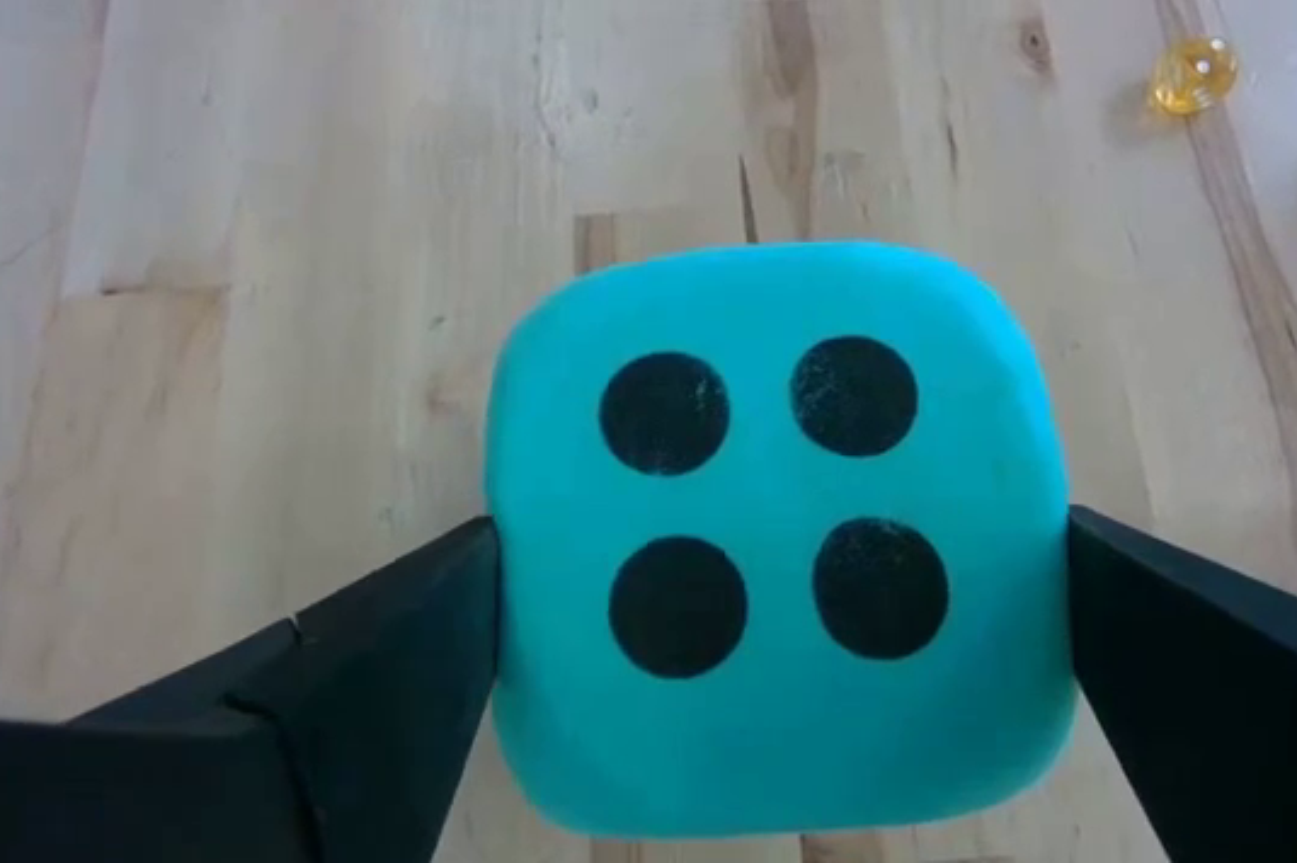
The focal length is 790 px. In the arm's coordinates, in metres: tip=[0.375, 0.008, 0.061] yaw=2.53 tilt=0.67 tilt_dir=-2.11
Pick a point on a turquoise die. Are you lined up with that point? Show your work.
Turquoise die: at (781, 536)
Where the gripper would land if it went straight down: (797, 556)
Offset right in the picture ≈ -0.002 m
Offset up in the picture ≈ 0.001 m
Picture right, in the arm's axes = (cos(yaw), sin(yaw)) = (cos(2.53), sin(2.53)) = (-0.819, 0.574)
Picture up, in the arm's axes = (-sin(yaw), cos(yaw)) = (-0.574, -0.819)
Move = offset right × picture right + offset up × picture up = -0.002 × (-0.819, 0.574) + 0.001 × (-0.574, -0.819) = (0.001, -0.002) m
Target = tip + move = (0.375, 0.008) + (0.001, -0.002) = (0.376, 0.006) m
Length of the move = √(0.001² + (-0.002)²) = 0.002 m
Lined up (within 0.02 m)? 0.002 < 0.02, so yes
